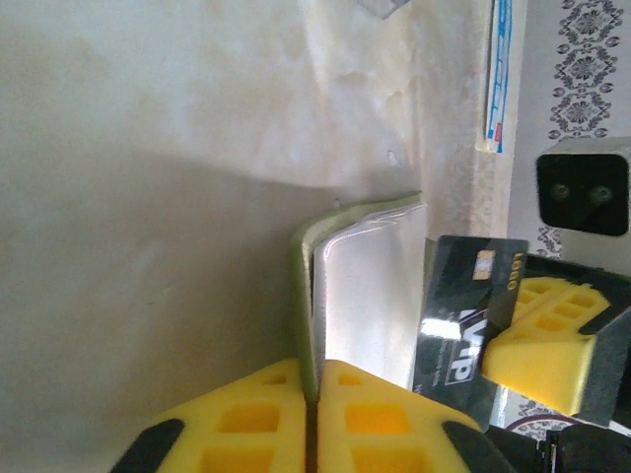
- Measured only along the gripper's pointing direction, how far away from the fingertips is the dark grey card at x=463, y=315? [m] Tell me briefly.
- Still 0.050 meters.
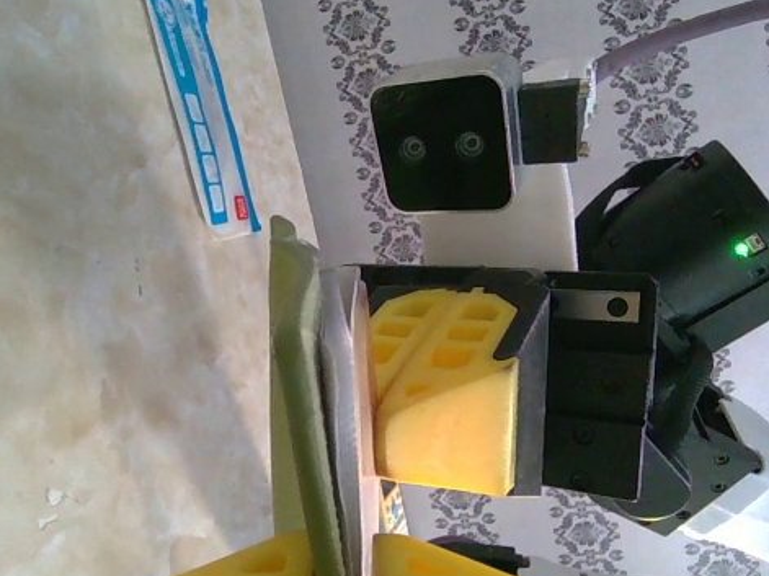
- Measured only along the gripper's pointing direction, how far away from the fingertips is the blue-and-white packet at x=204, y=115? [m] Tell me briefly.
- Still 0.390 meters.
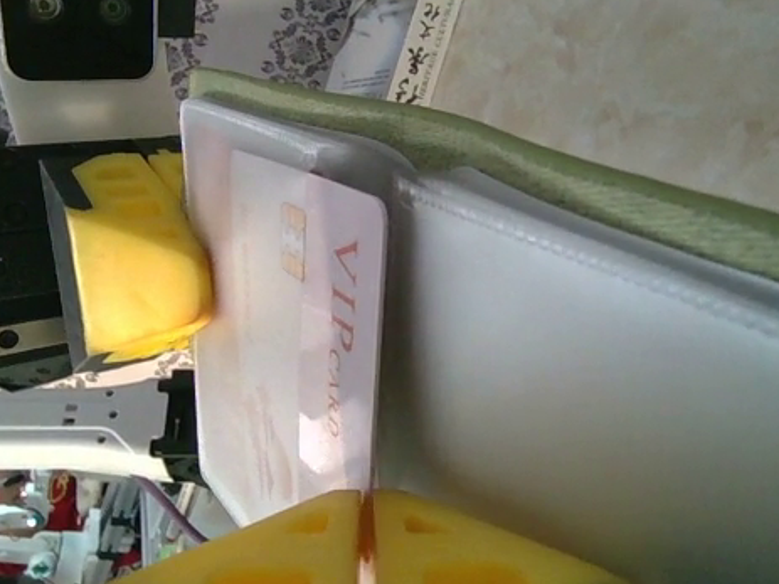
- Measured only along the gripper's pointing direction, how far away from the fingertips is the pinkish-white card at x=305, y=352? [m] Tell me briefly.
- Still 0.025 meters.
